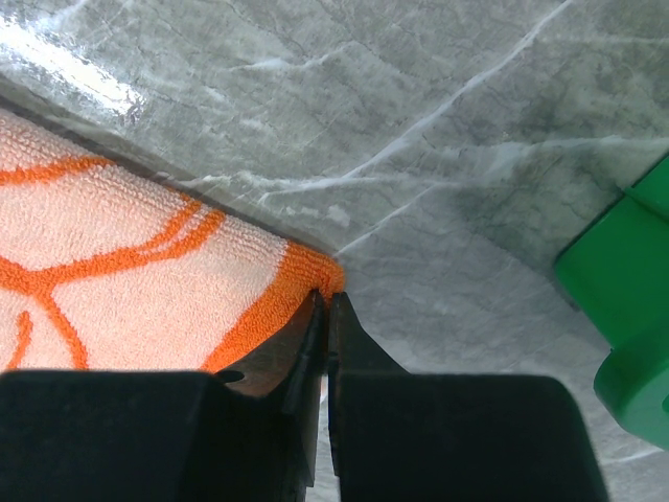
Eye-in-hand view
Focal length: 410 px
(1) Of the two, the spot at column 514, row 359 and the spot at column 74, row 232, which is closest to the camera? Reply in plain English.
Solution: In this photo, of the spot at column 514, row 359 and the spot at column 74, row 232, the one closer to the camera is the spot at column 74, row 232.
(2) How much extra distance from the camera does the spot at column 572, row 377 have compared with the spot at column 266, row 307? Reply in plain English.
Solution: Measured from the camera, the spot at column 572, row 377 sits behind the spot at column 266, row 307 by 0.045m.
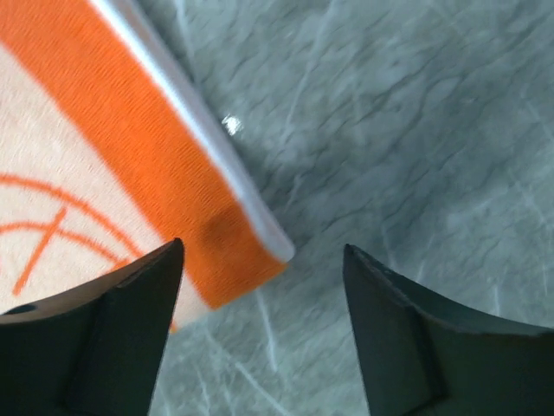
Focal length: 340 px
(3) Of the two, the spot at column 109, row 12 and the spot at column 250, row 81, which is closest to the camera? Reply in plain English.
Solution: In this photo, of the spot at column 109, row 12 and the spot at column 250, row 81, the one closer to the camera is the spot at column 109, row 12.
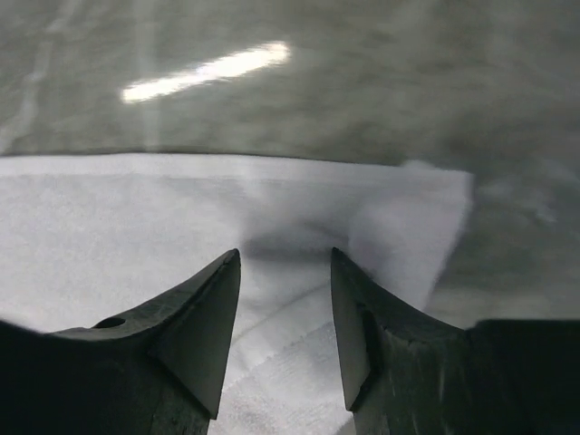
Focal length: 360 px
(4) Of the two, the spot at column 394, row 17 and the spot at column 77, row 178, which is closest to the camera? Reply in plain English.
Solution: In this photo, of the spot at column 394, row 17 and the spot at column 77, row 178, the one closer to the camera is the spot at column 394, row 17.
